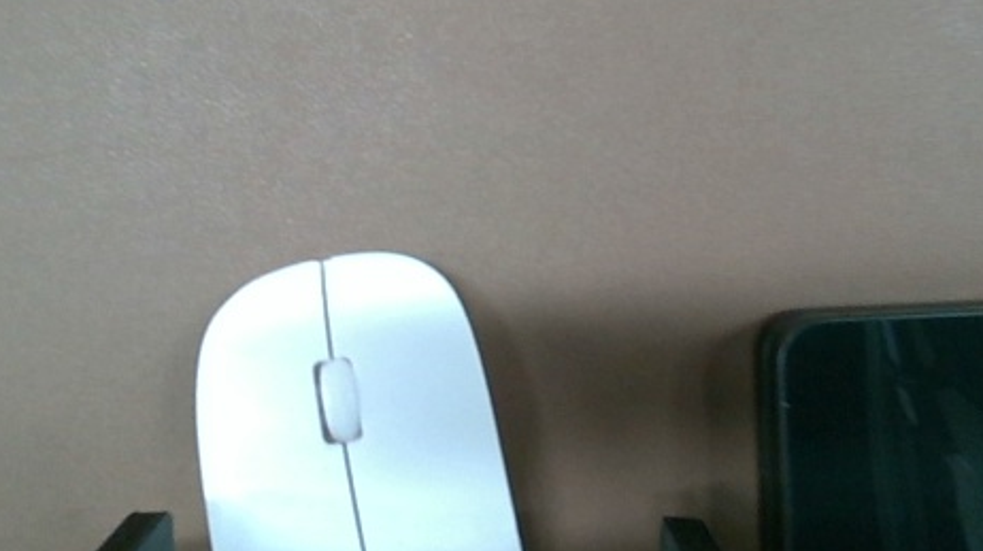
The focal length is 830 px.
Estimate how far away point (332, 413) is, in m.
0.159
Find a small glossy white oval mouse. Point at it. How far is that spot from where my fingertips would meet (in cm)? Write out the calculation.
Where the fingertips would meet: pixel (418, 535), depth ~ 16.4 cm
Small glossy white oval mouse: pixel (364, 505), depth ~ 15.8 cm
Forward = object depth - fingertip depth = 15.8 - 16.4 = -0.6 cm
Right of the fingertips ~ -1.0 cm
Down from the fingertips ~ -0.8 cm
Distance = sqrt(forward**2 + right**2 + down**2) = sqrt((-0.6)**2 + (-1.0)**2 + (-0.8)**2) = 1.4 cm
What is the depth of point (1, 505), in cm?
17.5
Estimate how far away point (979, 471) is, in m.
0.162
